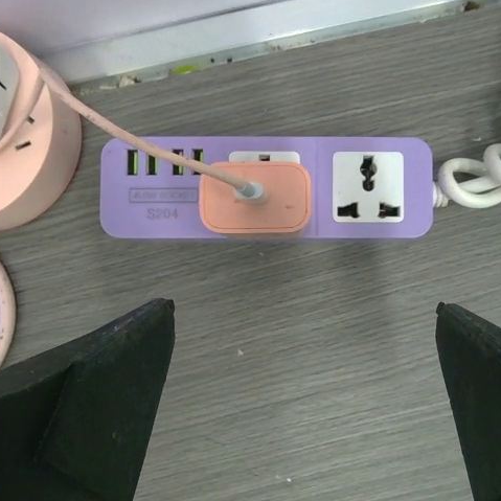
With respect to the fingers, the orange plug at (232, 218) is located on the left.
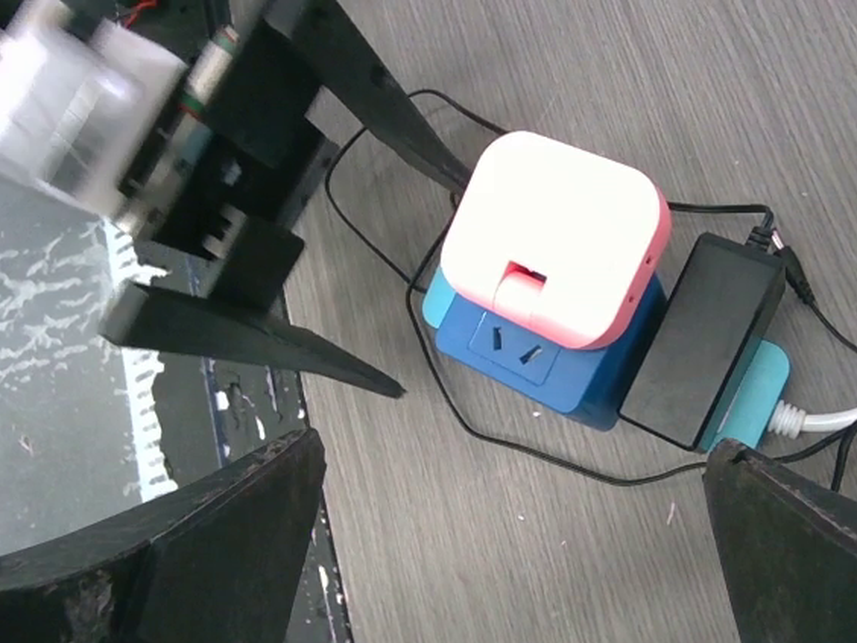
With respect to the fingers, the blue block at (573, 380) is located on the right.
